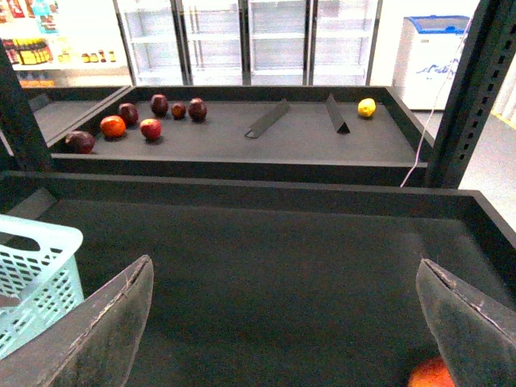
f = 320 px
Compared with the jaws, is the basket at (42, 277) on the left or the right? Tell me briefly.
It's left for the basket.
Measured only along the gripper's pointing direction, how far away from the fingertips is the basket (inches)? Tell me briefly.
Looks like 8.6 inches.
